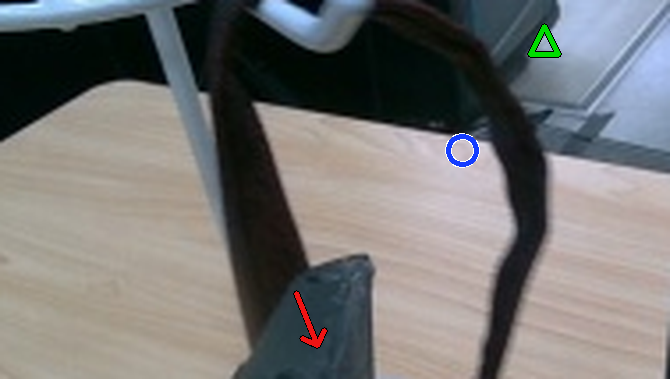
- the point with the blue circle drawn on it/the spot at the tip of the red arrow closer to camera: spot at the tip of the red arrow
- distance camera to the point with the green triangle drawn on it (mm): 2103
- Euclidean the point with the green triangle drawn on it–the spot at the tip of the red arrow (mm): 2148
